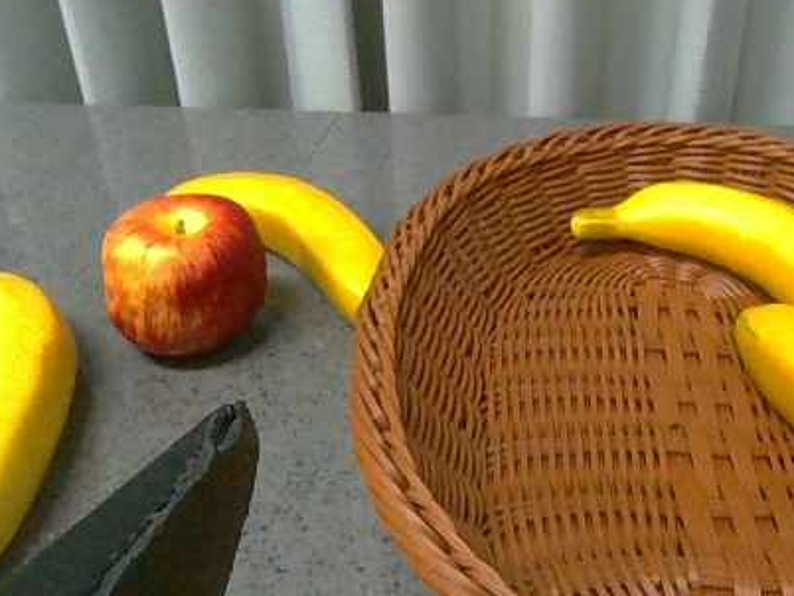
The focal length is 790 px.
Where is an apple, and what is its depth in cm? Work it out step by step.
Location: (184, 253)
Edge pixels: (105, 281), (265, 267)
Apparent span = sqrt((265 - 105)**2 + (281 - 267)**2) = 161 px
True span ~ 6.8 cm
Distance = focal length * true span / apparent span = 790 * 6.8 / 161 = 33.4 cm
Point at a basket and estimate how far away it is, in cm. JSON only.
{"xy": [585, 478], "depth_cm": 28.4}
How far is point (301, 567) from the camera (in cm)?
26.5
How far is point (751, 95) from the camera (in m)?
0.651
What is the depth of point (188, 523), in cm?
8.1
